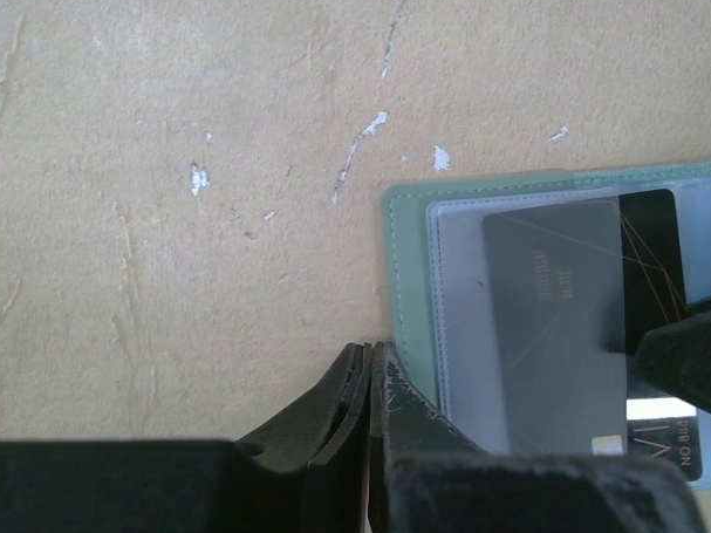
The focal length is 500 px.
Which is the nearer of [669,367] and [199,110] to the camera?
[669,367]

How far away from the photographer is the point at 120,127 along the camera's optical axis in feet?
0.49

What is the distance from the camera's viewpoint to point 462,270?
0.15 metres

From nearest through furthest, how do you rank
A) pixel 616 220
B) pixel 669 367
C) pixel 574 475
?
pixel 574 475, pixel 669 367, pixel 616 220

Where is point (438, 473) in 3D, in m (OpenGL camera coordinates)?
(0.005, -0.013, -0.031)

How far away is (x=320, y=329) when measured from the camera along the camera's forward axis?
6.00 inches

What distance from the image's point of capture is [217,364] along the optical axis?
0.504 feet

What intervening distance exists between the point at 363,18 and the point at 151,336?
4.41 inches

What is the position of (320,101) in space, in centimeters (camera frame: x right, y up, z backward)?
(-1.0, 4.8, -14.8)

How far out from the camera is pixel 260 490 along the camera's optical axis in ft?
0.13

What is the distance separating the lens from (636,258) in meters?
0.14

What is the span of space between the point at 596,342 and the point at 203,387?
4.62 inches

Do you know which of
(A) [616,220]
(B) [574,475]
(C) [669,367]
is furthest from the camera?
(A) [616,220]

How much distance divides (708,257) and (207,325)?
152 mm

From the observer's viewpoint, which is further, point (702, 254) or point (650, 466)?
point (702, 254)

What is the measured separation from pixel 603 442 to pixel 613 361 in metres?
0.03

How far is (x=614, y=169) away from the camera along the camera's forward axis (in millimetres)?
147

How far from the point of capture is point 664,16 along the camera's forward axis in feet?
0.47

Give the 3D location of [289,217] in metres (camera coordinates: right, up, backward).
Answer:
(-0.019, 0.014, -0.150)

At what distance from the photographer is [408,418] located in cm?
8.6

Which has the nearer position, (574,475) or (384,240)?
(574,475)

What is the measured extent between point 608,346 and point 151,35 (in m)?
0.16

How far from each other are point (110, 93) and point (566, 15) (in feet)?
0.44
